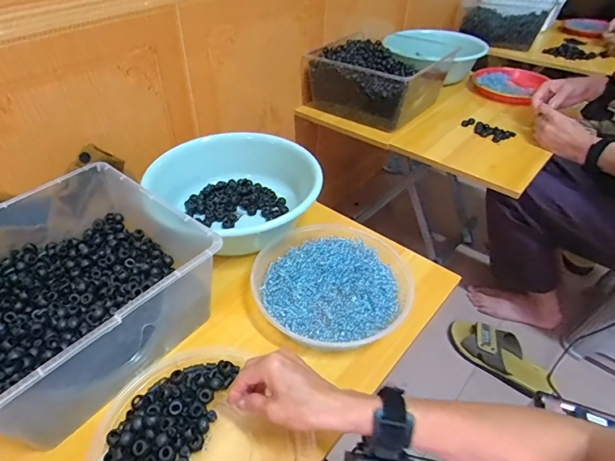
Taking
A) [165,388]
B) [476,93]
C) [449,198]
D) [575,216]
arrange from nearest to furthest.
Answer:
[165,388], [575,216], [476,93], [449,198]

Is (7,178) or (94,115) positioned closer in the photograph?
(7,178)

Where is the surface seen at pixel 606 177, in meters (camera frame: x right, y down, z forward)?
(0.614, -0.110, 0.856)

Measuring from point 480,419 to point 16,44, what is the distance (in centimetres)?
72.2

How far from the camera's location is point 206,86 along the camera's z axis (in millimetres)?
891

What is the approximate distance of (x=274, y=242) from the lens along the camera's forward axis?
0.641m

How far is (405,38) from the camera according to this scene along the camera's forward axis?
3.496ft

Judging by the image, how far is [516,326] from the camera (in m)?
1.115

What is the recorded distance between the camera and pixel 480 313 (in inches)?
45.53

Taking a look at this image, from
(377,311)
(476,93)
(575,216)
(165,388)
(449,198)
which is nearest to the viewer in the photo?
(165,388)

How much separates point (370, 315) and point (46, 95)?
0.598m

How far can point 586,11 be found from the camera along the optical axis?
156.4cm

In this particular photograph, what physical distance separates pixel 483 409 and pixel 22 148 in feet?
2.346

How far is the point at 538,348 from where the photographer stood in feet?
3.557

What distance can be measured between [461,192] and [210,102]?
0.832 m

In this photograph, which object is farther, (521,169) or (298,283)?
(521,169)

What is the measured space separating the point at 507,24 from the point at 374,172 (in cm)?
66.9

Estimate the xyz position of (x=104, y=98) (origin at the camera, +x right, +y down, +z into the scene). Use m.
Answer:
(-0.358, -0.232, 0.650)

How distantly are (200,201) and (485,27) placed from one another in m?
1.346

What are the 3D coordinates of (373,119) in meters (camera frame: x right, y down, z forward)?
(0.166, -0.287, 1.019)

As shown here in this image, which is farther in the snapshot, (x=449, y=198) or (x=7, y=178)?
(x=449, y=198)

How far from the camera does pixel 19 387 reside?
0.315 metres

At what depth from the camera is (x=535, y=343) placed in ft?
3.577
